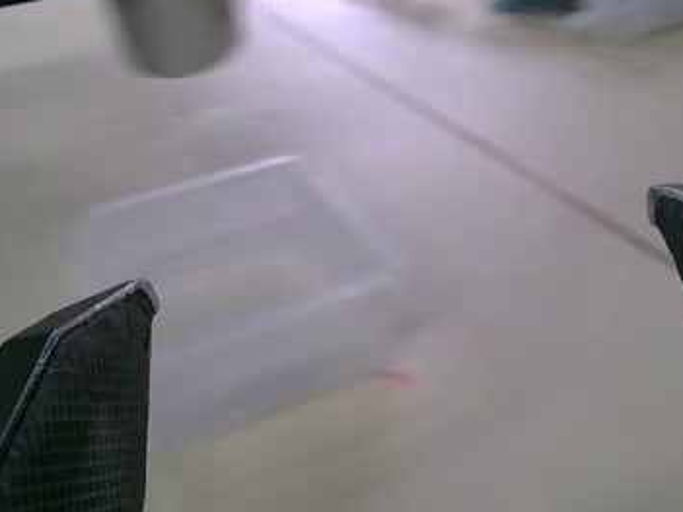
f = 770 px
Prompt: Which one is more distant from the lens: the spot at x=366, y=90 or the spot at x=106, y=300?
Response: The spot at x=366, y=90.

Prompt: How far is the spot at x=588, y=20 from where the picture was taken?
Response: 21.0 in.

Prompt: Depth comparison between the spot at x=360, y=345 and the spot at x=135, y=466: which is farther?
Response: The spot at x=360, y=345.

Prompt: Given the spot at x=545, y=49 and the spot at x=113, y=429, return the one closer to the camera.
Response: The spot at x=113, y=429.

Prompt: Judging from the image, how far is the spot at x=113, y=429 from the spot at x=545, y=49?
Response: 20.0 in.

